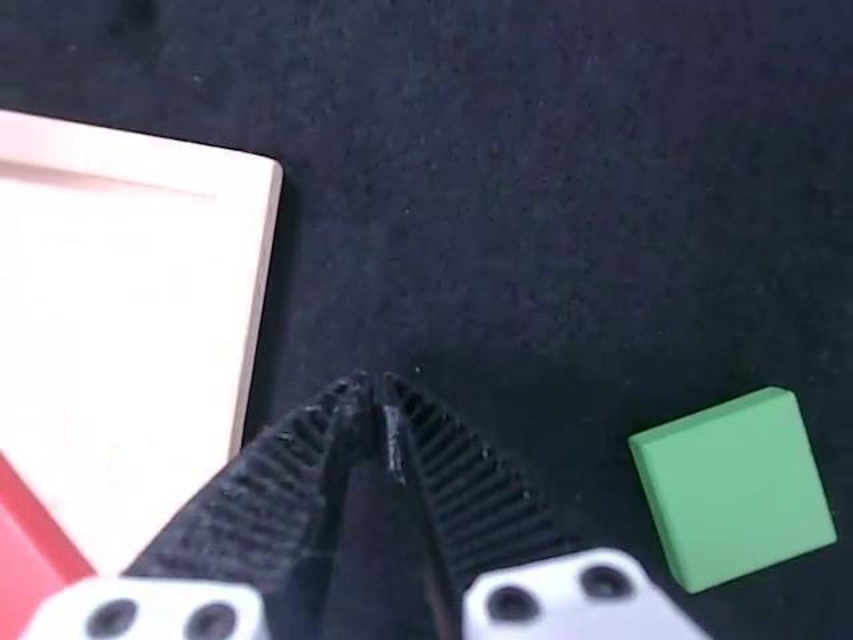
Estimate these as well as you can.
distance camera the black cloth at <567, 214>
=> 13.7 centimetres.
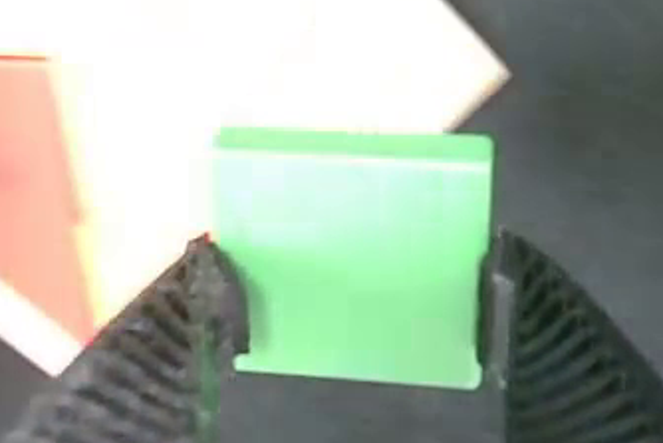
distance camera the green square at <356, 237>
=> 12.5 centimetres.
